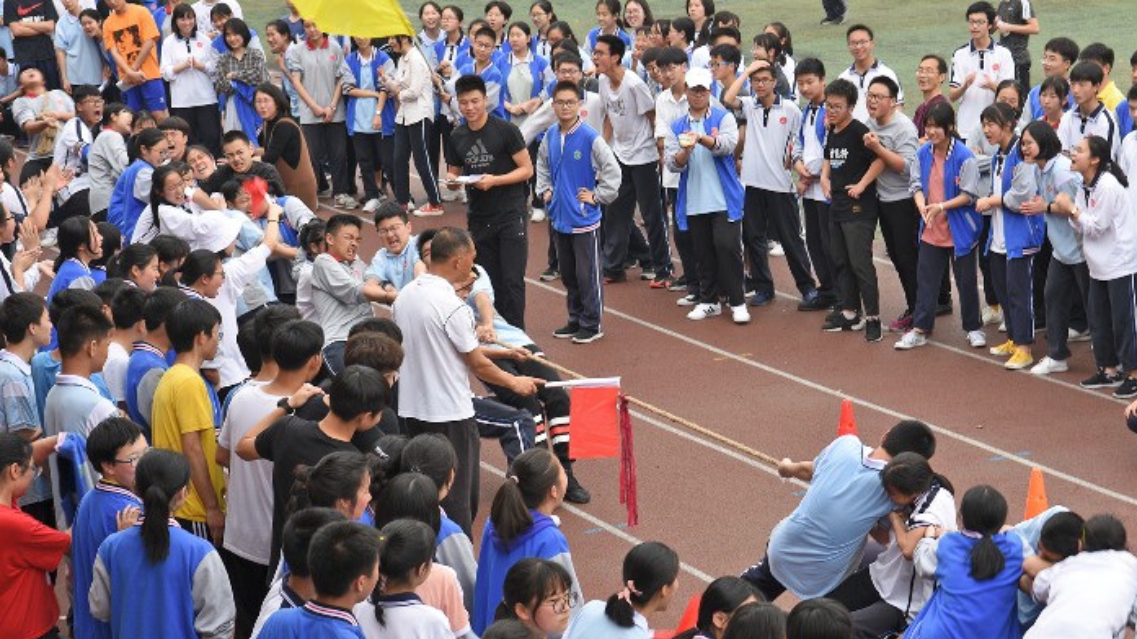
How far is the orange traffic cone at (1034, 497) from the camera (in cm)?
882.0
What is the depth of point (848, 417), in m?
9.195
